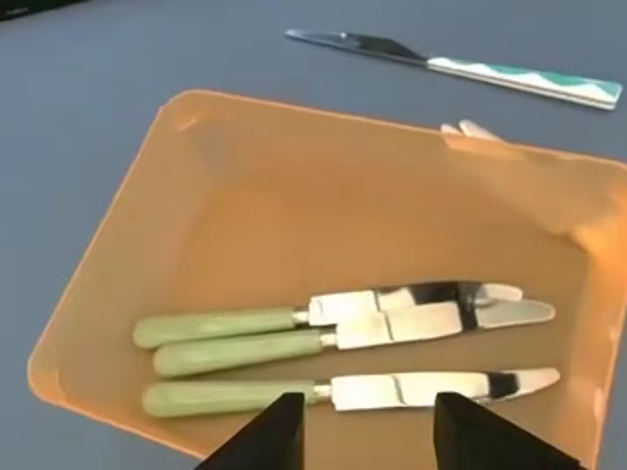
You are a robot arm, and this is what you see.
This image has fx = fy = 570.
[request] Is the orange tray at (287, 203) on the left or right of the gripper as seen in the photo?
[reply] left
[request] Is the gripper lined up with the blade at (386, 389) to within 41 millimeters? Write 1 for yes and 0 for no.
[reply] 0
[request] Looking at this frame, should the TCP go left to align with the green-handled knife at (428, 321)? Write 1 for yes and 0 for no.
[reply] 0
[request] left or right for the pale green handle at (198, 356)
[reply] left
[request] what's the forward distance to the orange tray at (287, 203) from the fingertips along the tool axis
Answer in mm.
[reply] 264
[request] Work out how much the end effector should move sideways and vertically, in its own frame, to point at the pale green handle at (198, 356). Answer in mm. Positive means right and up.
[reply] [-77, -76]
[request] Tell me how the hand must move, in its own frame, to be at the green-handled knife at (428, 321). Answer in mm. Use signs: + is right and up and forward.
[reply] [51, -54, 195]
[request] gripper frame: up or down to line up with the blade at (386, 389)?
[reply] down
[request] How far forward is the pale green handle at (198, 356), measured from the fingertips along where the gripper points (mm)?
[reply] 197
